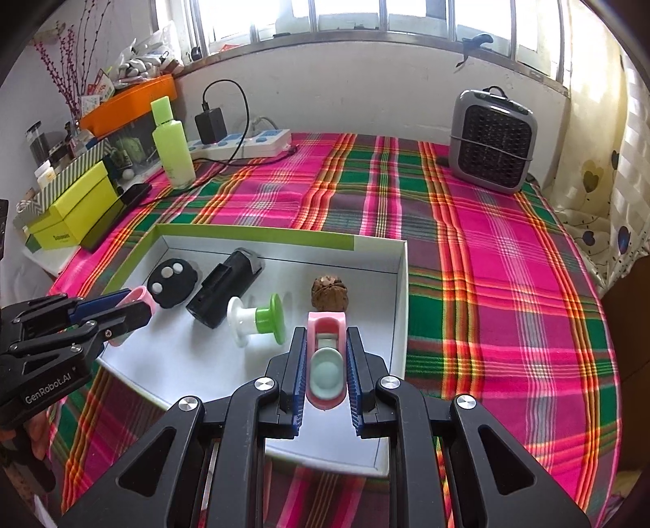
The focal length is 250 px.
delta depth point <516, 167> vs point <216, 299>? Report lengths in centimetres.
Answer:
6.3 cm
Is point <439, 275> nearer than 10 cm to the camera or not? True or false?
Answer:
False
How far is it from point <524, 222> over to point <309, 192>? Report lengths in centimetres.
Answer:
27.1 cm
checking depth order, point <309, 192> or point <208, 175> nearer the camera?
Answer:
Point <309, 192>
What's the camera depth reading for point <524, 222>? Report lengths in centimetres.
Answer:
23.1 cm
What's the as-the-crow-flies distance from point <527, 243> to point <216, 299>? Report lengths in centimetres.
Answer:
30.8 cm
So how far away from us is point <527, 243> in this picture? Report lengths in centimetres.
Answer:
20.6 cm
